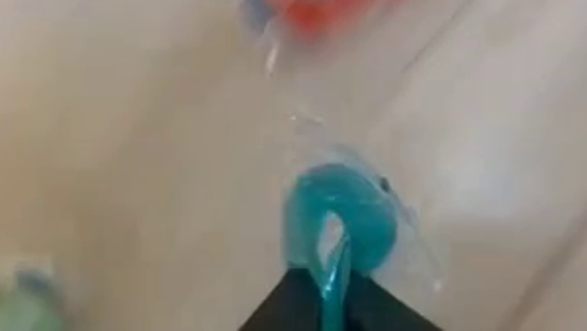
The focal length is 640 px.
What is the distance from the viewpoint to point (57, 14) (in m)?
0.163

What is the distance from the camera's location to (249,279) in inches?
6.33

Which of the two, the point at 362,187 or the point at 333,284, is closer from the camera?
the point at 333,284

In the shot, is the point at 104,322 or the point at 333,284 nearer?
the point at 333,284

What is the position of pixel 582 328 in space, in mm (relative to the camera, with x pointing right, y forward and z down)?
(72, 159, 41)

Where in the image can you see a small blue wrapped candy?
(337, 222)

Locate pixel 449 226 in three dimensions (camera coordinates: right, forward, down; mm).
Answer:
(39, 160, 15)

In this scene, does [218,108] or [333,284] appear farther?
[218,108]

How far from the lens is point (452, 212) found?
0.160 metres

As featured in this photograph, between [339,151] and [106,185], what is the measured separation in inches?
2.38

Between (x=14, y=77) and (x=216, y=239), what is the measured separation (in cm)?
6.8

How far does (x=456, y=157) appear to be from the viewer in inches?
6.33

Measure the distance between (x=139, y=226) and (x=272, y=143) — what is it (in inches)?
1.58

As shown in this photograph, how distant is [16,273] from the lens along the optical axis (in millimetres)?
162

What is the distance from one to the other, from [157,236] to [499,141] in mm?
90

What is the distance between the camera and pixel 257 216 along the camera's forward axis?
16.1 centimetres

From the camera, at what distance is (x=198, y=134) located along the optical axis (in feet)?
0.531

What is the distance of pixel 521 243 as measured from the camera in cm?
16.0
